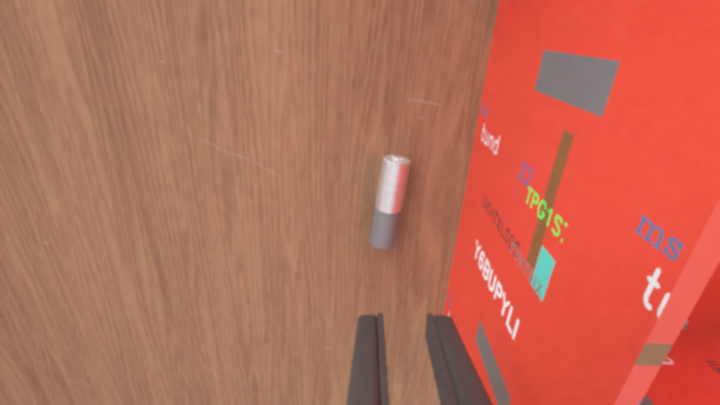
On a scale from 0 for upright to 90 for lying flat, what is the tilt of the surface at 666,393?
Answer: 0 degrees.
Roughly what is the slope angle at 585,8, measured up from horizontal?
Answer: 90 degrees.
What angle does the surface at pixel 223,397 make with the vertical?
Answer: 90 degrees.
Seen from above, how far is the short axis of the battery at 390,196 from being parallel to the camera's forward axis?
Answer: 83 degrees.
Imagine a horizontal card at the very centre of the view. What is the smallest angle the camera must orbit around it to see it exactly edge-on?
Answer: 64 degrees.
